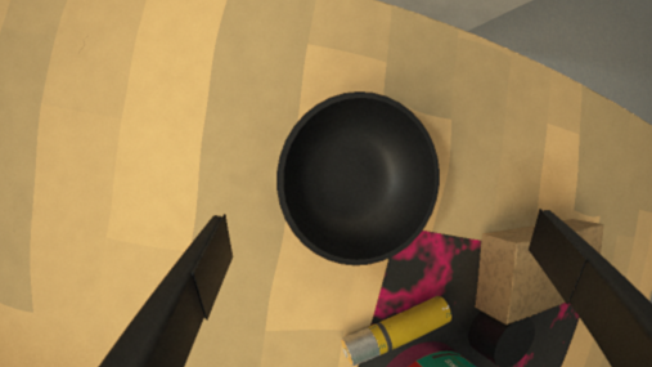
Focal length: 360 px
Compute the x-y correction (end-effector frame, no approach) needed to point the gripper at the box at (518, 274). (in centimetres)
I'd say 9.1 centimeters right and 6.4 centimeters down.
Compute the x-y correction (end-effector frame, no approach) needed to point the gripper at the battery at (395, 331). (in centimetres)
I'd say 1.6 centimeters right and 9.0 centimeters down.
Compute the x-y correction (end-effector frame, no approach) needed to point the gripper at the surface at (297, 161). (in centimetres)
I'd say 3.7 centimeters left and 0.2 centimeters up.
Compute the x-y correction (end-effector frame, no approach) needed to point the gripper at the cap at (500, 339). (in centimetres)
I'd say 8.7 centimeters right and 10.7 centimeters down.
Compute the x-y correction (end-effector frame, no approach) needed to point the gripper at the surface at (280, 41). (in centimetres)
I'd say 4.8 centimeters left and 5.9 centimeters up.
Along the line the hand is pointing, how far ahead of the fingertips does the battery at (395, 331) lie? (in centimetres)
Close to 3.7 centimeters.
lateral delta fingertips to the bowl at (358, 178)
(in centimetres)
Something like 0.7 centimeters left.
